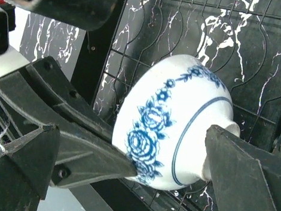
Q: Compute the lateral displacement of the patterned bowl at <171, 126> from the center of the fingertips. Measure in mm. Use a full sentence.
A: To line the gripper up with the patterned bowl at <171, 126>, it needs to move 26 mm right.
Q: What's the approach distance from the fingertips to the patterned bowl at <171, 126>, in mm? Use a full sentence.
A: The forward offset of the patterned bowl at <171, 126> from the gripper's fingertips along the approach axis is 13 mm.
